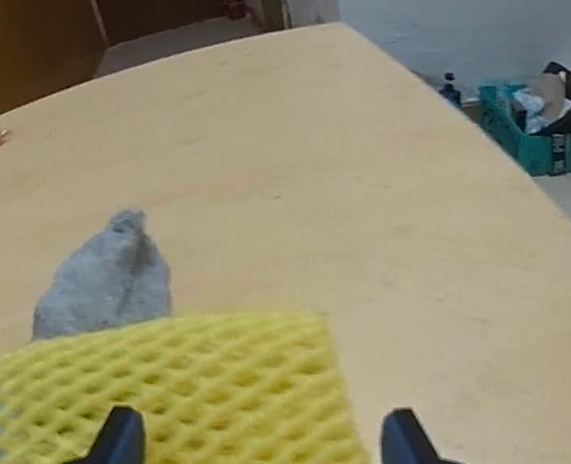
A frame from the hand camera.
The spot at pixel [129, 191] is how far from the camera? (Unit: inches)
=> 10.8
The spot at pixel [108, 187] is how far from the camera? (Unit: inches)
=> 11.1
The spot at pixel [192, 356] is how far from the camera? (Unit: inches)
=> 5.1
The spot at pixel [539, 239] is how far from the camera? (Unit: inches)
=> 7.7
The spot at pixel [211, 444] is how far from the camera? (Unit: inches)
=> 4.6
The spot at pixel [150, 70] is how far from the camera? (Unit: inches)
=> 18.0
